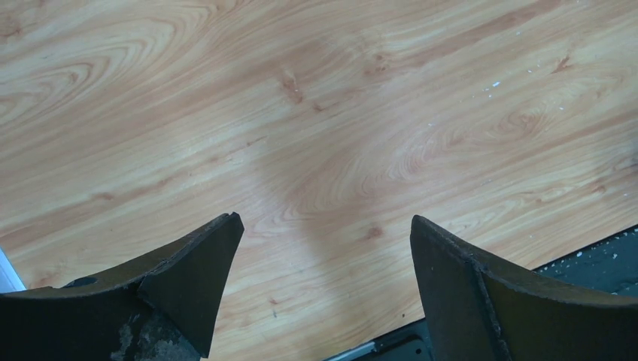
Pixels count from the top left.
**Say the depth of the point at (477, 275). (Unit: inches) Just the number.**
3.4

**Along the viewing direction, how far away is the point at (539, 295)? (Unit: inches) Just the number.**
2.6

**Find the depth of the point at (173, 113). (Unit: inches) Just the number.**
12.3

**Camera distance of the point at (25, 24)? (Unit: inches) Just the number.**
11.4

